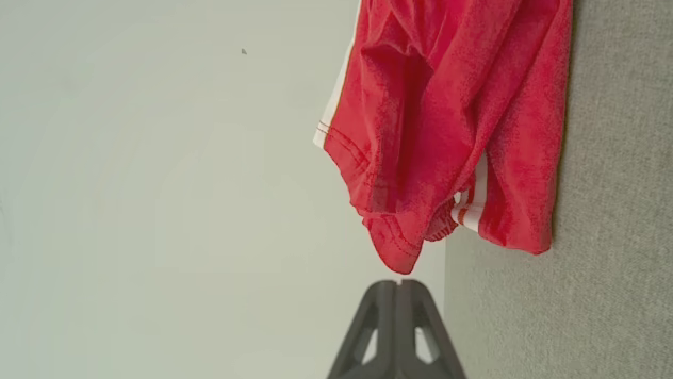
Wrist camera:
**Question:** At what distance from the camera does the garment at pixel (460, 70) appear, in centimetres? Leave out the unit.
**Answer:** 24.0

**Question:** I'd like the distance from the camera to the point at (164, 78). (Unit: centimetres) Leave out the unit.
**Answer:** 61.2

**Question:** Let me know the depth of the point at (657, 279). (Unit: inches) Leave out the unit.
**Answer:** 6.9

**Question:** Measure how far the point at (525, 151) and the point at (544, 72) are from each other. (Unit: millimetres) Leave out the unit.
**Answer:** 36

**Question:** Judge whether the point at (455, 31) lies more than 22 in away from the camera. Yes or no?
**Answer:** No.

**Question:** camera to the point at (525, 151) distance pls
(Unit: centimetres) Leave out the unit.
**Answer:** 24.9

